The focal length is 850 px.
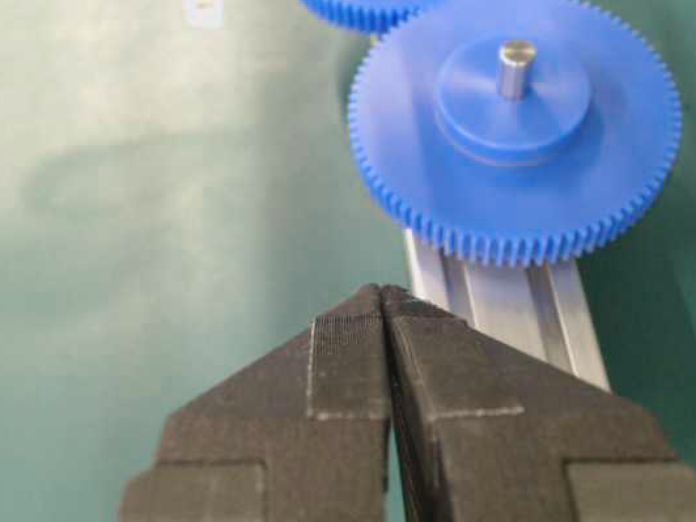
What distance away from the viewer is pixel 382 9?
0.345m

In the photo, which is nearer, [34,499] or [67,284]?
[34,499]

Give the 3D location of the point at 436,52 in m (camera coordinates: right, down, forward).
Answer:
(0.034, -0.080, 0.328)

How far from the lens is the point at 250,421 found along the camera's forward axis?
0.295ft

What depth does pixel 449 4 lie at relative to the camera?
1.112ft

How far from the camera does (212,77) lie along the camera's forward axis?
1.325 ft

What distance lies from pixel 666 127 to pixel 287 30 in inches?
7.59

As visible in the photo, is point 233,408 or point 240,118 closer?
point 233,408

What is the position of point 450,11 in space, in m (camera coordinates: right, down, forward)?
(0.040, -0.098, 0.338)

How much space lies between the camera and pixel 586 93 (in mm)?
302

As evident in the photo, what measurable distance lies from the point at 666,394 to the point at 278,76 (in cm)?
22.1

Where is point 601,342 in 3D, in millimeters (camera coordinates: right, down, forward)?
(95, 30, 319)

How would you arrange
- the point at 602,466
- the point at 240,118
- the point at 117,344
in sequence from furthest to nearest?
the point at 240,118 > the point at 117,344 > the point at 602,466

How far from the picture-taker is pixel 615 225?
28.7 cm

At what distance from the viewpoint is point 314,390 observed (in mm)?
100

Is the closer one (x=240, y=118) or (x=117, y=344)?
(x=117, y=344)

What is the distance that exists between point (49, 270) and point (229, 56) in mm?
134

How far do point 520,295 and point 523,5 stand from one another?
0.379 feet

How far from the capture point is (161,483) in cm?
8.1

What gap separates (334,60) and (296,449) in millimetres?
336

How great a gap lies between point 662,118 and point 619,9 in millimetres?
120

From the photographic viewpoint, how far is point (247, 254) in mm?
352

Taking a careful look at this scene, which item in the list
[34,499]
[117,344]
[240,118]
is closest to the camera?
[34,499]
